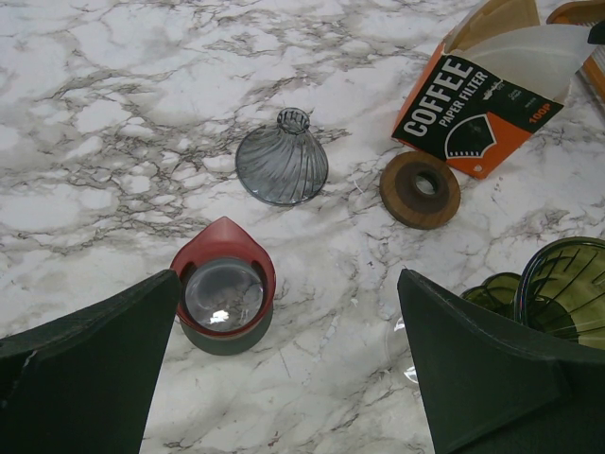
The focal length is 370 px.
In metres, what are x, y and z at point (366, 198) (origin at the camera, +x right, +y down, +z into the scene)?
(0.072, -0.040, 0.441)

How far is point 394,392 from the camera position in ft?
1.218

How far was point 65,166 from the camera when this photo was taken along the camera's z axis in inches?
15.42

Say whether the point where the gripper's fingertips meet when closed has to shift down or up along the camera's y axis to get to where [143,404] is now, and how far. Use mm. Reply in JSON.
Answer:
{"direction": "down", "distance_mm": 36}

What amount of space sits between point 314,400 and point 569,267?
246 millimetres

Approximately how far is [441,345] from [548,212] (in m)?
0.474

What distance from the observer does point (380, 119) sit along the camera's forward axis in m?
0.485

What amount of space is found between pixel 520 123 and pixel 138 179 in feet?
1.359

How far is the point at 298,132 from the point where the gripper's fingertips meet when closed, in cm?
23.6

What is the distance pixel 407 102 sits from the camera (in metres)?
0.434

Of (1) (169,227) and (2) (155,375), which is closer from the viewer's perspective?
(2) (155,375)

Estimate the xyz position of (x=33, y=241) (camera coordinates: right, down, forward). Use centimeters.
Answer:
(-26.8, 1.0, 36.0)

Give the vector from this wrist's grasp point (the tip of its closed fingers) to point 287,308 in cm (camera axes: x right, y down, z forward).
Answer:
(-1.2, 6.0, 23.2)

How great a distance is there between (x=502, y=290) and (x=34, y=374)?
0.864 feet

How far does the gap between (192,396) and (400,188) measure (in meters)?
0.312

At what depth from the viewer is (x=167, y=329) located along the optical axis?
0.138 metres

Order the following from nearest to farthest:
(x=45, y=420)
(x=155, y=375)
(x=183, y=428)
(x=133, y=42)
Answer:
1. (x=45, y=420)
2. (x=155, y=375)
3. (x=183, y=428)
4. (x=133, y=42)

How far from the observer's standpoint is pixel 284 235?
408 millimetres

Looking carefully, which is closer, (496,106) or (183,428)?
(183,428)

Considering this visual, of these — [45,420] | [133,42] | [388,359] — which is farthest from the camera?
[133,42]

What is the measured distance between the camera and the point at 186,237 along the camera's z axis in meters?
0.388

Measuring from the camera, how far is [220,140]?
0.434 m

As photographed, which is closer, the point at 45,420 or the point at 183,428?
the point at 45,420

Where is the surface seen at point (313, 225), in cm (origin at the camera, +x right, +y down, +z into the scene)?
(0.9, -0.7, 41.7)

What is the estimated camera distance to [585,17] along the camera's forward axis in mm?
608

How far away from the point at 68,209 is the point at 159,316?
1.044ft

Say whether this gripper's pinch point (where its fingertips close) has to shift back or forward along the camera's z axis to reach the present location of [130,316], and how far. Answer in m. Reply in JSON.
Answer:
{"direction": "back", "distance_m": 0.041}
